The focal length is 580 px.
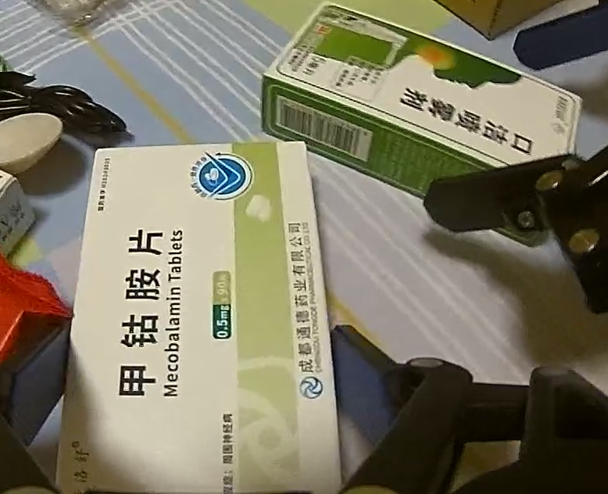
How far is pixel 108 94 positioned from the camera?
0.231 metres

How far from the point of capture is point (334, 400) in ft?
0.456

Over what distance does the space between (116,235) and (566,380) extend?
4.74 inches

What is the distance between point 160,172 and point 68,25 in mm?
140

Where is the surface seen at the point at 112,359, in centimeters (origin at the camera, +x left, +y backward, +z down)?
(4.7, -13.8, 2.9)

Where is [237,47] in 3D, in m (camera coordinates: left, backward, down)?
(0.028, -0.252, -0.090)

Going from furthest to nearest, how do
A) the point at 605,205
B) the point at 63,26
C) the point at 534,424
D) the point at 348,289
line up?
1. the point at 63,26
2. the point at 348,289
3. the point at 605,205
4. the point at 534,424

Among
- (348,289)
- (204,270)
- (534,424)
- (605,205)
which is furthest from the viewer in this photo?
(348,289)

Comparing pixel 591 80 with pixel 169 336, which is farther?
pixel 591 80

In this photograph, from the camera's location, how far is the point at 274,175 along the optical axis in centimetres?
17.3

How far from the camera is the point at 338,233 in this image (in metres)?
0.203

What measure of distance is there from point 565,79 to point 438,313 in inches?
5.83

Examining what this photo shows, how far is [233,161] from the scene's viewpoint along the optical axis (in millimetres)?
174

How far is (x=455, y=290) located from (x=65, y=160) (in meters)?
0.153

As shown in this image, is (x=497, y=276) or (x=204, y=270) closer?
(x=204, y=270)

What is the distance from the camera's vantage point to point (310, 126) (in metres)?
0.209

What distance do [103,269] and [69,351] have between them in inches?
0.99

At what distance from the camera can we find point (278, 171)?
0.174m

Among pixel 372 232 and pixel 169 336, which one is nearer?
pixel 169 336

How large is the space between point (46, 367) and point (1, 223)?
7.8cm

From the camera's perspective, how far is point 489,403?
0.096 m

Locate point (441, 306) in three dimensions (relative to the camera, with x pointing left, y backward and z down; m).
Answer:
(-0.046, -0.191, 0.020)

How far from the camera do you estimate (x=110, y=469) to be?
12.4 cm
